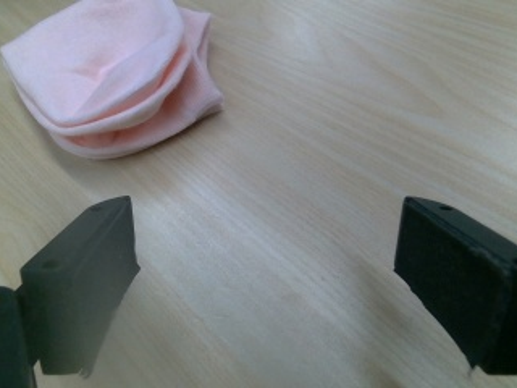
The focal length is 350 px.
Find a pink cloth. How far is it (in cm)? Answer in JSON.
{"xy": [118, 94], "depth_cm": 12.8}
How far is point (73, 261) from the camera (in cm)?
6.3
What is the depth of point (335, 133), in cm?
15.1
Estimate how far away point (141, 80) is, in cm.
12.8
